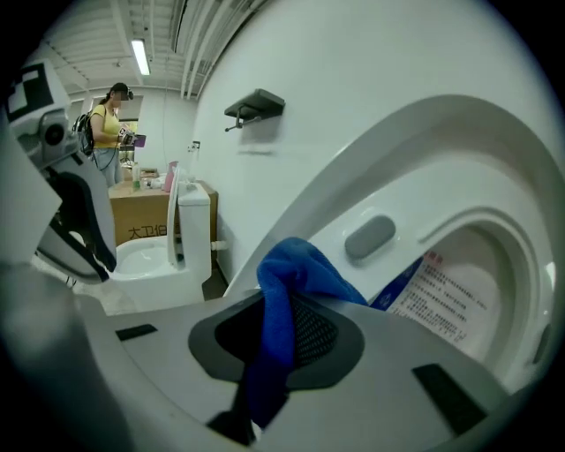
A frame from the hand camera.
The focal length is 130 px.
1. how far is the surface at column 312, row 121 from the surface at column 314, row 254 in real life
[inches]
12.7 inches.
2. What depth would a depth sensor at the camera report for the surface at column 312, row 121 (inches)?
10.7 inches.
3. Along the viewing direction, how far away is the surface at column 224, row 271 (inches)?
34.5 inches.
4. the depth at the surface at column 274, row 291 (inches)?
3.5 inches.
5. More than 10 inches between the camera and the surface at column 258, row 123? (yes/no)
Yes.
